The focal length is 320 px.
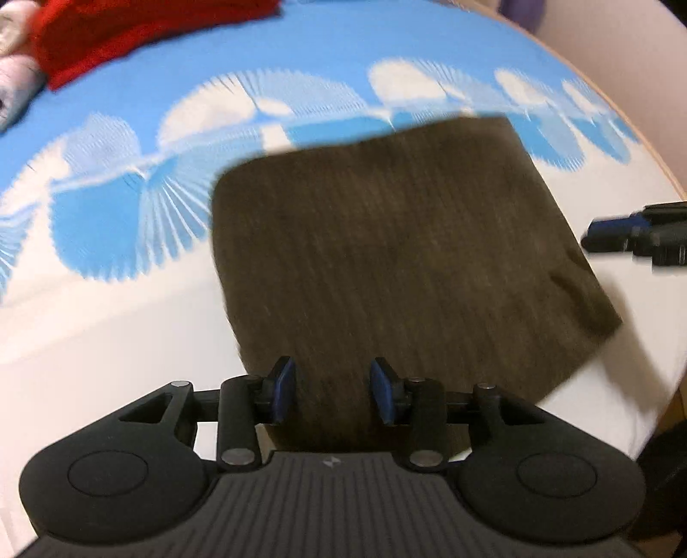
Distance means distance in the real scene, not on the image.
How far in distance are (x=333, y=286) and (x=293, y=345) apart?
0.133 feet

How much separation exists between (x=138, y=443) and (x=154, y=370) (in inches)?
7.14

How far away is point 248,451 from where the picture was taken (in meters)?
0.06

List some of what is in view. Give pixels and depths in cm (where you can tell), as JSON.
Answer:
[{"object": "red folded blanket", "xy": [128, 30]}, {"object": "brown corduroy pants", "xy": [386, 240], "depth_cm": 20.0}]

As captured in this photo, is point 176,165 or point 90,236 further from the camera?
point 176,165

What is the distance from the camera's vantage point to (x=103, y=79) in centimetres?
39.2

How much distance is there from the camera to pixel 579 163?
1.310ft

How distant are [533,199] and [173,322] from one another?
1.069 feet

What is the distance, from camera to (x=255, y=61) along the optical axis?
0.42 meters

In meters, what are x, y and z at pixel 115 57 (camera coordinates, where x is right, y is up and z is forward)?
(-0.473, 0.489, 0.424)

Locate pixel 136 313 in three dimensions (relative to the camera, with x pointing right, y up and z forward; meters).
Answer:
(-0.164, -0.023, 0.225)

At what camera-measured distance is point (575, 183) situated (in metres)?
0.37

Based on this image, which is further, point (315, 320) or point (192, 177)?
point (192, 177)

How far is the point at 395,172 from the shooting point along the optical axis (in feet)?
0.72

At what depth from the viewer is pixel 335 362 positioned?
0.17 m

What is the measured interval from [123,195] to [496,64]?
763mm

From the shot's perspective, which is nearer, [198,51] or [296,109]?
[296,109]

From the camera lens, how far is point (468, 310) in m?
0.20
